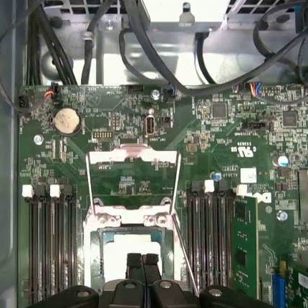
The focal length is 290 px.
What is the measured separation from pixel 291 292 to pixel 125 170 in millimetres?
151

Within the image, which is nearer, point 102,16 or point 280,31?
point 102,16

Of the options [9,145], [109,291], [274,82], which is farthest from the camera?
[274,82]

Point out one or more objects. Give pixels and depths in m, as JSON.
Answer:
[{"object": "cpu cover", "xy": [132, 150], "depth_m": 0.225}, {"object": "green motherboard", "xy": [235, 131], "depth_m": 0.238}]

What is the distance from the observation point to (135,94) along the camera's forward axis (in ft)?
0.757

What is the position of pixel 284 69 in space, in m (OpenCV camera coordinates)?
(0.113, -0.074, 0.258)

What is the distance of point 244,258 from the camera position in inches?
8.27

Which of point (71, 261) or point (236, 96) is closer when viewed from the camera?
point (71, 261)

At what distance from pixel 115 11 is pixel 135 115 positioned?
90mm

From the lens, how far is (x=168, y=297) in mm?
103

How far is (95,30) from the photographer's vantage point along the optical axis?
243 millimetres

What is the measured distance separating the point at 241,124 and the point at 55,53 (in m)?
0.165

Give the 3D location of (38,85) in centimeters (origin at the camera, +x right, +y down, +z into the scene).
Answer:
(-9.3, -5.6, 22.3)

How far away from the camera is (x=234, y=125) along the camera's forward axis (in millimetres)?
238

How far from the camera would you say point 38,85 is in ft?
0.731

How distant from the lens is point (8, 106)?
0.676 ft

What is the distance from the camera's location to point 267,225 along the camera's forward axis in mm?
236
